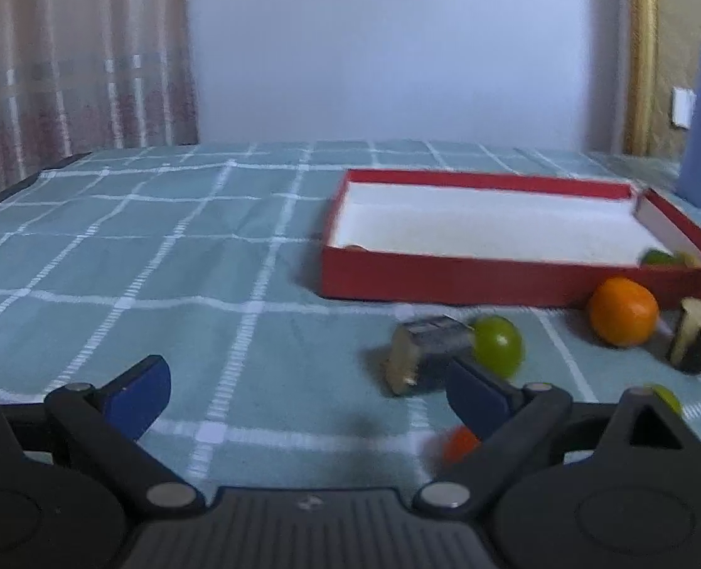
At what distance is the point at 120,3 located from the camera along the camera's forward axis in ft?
3.16

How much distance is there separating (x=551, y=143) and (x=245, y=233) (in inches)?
39.34

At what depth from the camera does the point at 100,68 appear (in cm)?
95.8

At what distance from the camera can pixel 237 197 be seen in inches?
18.08

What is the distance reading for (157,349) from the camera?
0.24m

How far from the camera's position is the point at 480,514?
6.3 cm

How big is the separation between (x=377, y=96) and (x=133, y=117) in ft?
2.20

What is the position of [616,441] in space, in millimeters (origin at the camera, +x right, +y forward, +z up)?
(49, 73, -30)

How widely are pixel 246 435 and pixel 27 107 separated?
99.0 centimetres

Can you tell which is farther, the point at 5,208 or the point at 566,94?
the point at 566,94

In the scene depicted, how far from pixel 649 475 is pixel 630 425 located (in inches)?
0.71

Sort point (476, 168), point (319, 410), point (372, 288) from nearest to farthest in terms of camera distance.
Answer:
point (319, 410) → point (372, 288) → point (476, 168)

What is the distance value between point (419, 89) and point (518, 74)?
0.26m

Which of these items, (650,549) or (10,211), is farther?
(10,211)

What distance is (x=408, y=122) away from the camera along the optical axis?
1170 millimetres

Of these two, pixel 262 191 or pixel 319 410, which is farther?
pixel 262 191

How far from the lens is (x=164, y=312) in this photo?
10.61 inches

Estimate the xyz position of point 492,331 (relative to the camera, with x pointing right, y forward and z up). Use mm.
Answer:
(67, 215, -23)

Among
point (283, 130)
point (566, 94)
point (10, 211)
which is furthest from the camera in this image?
point (283, 130)

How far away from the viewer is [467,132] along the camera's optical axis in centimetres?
114.6

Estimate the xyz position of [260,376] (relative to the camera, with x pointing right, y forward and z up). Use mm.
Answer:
(-44, 225, -46)

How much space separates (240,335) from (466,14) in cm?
108.1

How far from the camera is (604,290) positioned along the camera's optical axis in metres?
0.25
